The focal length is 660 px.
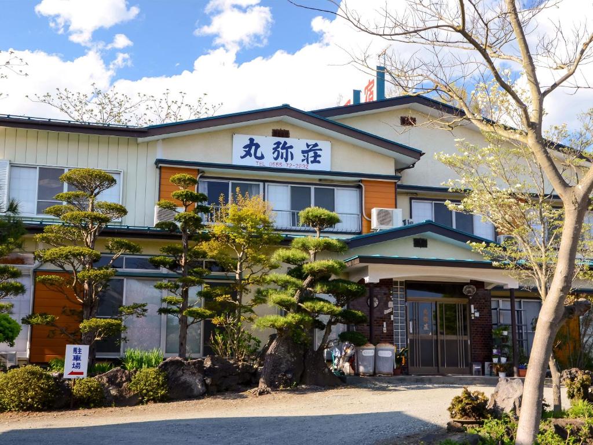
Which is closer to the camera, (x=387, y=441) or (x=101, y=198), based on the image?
(x=387, y=441)

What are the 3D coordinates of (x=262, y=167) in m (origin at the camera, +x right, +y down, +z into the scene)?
(-1.02, -1.67, 20.05)

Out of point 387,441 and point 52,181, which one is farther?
point 52,181

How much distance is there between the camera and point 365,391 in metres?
14.4

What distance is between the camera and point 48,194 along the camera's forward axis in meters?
18.6

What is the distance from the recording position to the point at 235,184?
20.1 m

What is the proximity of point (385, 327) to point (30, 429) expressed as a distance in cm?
1016

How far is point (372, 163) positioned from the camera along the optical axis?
21.2 metres

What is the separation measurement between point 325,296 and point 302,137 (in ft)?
17.4

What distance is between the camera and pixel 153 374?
44.0 ft

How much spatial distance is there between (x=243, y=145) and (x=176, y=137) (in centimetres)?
199

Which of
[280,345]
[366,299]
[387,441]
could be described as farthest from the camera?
[366,299]

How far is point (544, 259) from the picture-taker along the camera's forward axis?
11547 millimetres

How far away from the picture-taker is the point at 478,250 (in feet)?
50.7

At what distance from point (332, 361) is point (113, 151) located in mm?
8672

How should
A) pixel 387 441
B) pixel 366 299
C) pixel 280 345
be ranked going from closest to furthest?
pixel 387 441, pixel 280 345, pixel 366 299

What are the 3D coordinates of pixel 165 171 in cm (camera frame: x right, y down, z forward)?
(-383, -150, 1942)

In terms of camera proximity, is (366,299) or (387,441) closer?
(387,441)

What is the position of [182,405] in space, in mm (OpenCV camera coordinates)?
(-2230, 3573, 12961)

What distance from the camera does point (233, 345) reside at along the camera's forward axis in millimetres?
15891

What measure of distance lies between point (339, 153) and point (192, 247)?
20.0 ft

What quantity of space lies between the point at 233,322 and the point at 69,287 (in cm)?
414

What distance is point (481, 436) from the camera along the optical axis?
926 centimetres
